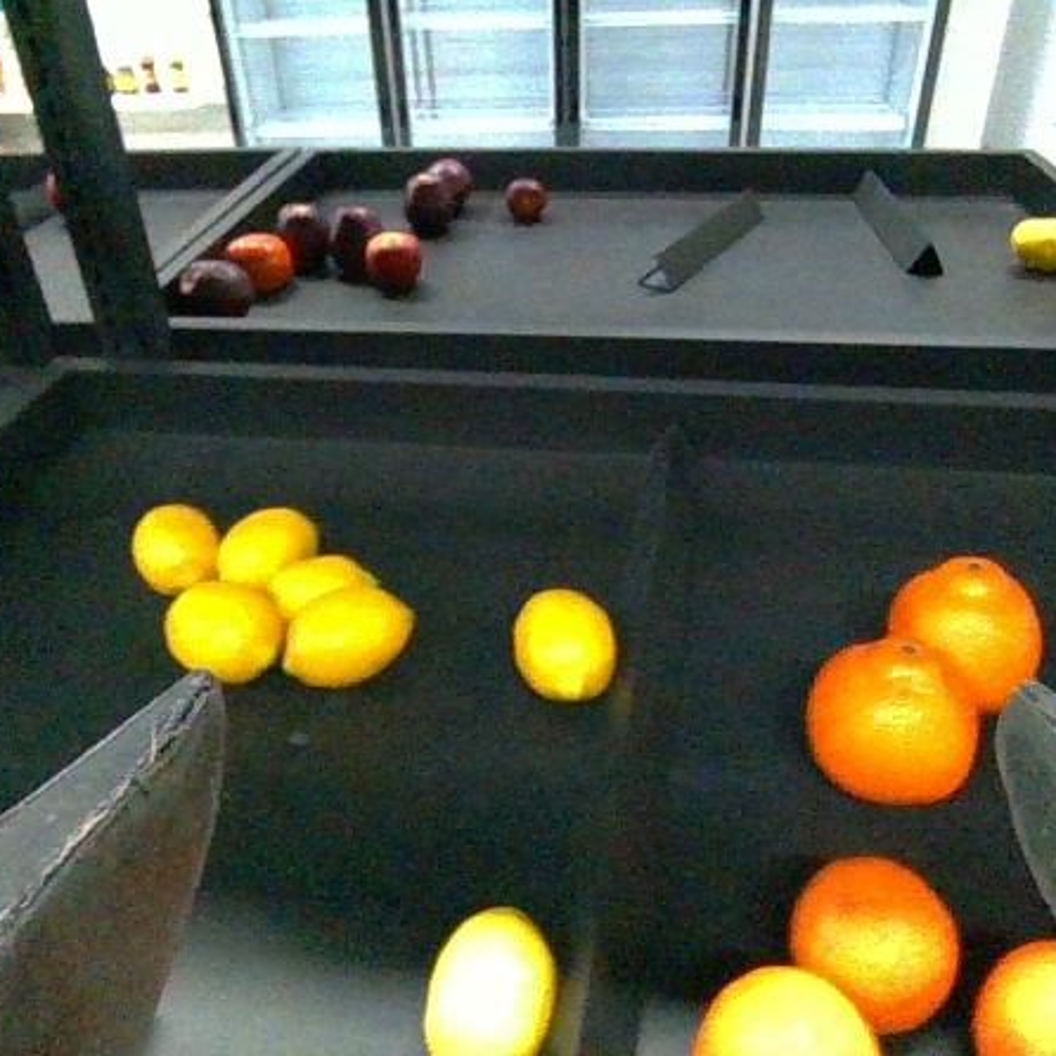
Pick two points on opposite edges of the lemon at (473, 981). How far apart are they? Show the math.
Physical size: about 5.9 cm
Opposite edges: (429, 981), (555, 981)
Size in the image = 555 - 429 = 126 px
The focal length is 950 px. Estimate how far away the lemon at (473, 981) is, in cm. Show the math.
Distance = focal length * physical size / size in the image = 950 * 5.9 / 126 = 44.5 cm
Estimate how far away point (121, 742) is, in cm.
8.4
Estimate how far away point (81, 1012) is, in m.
0.07
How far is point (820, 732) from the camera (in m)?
0.56
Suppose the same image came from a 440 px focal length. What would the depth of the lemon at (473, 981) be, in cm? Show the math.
Distance = focal length * physical size / size in the image = 440 * 5.9 / 126 = 20.6 cm
